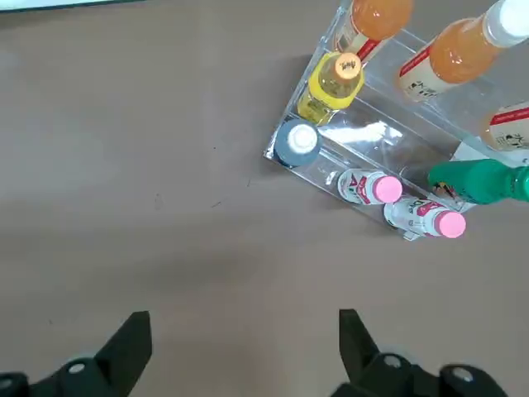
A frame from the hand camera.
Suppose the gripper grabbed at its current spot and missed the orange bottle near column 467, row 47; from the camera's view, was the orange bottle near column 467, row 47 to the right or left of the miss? right
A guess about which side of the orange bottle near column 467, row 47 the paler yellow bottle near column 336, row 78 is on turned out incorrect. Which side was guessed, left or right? right
